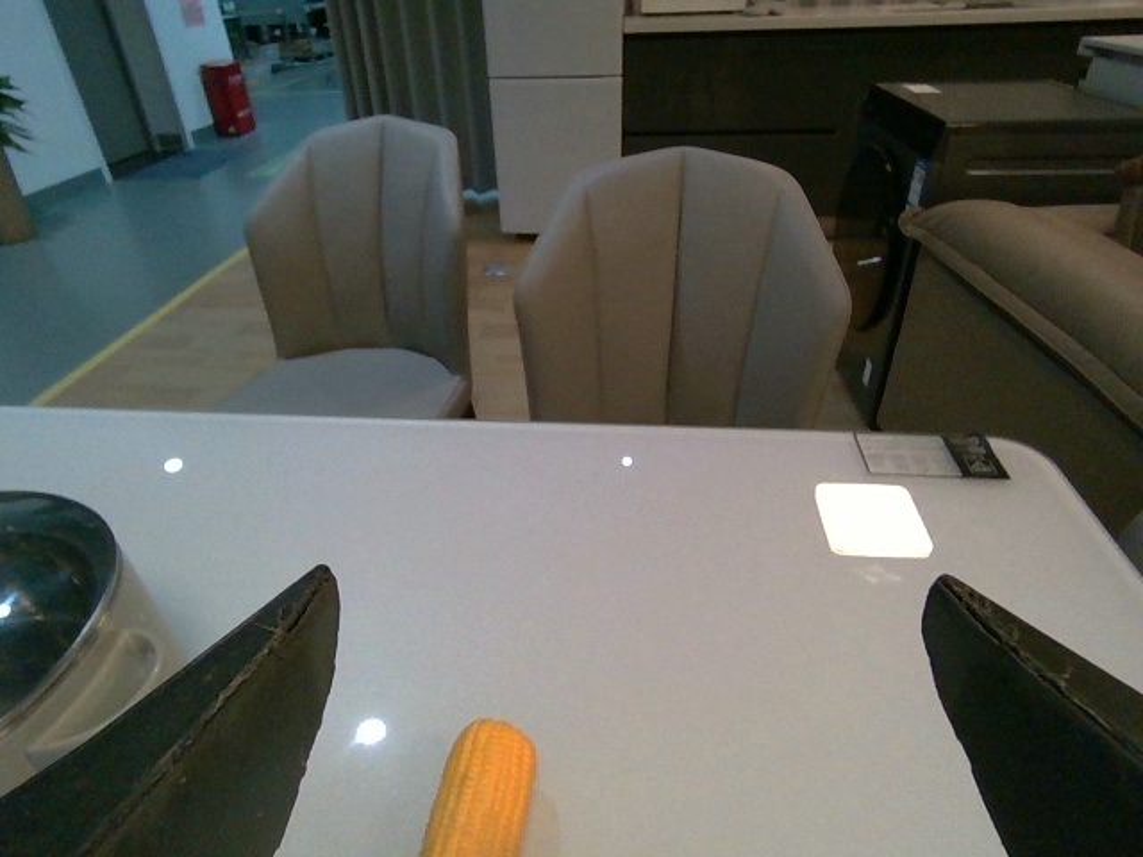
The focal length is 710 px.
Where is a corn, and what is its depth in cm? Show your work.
Pixel: (479, 791)
Edge pixels: (439, 782), (529, 805)
Span in the image = √((529 - 439)² + (805 - 782)²) = 93 px
Actual span ≈ 5.1 cm
Distance = focal length · actual span / span in the image = 710 · 5.1 / 93 = 38.9 cm
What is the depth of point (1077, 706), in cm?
7.3
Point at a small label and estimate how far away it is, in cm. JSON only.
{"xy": [929, 454], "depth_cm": 75.6}
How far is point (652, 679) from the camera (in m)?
0.52
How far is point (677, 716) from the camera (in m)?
0.49
